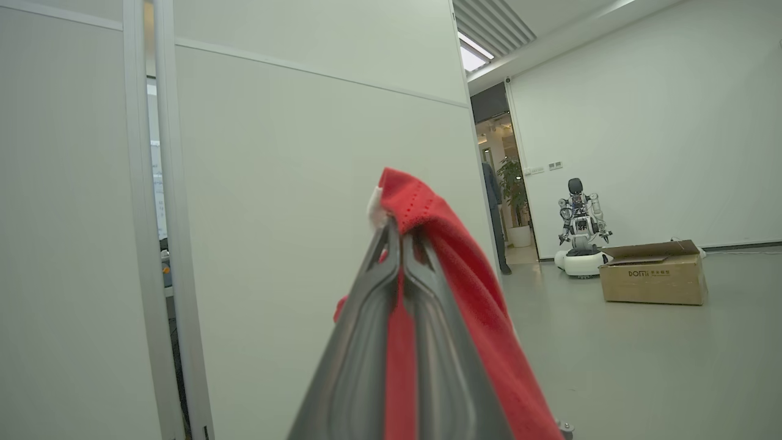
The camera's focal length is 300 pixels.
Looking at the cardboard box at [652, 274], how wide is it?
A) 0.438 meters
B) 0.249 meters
A)
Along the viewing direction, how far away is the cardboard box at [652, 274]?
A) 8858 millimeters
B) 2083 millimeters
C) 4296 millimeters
B)
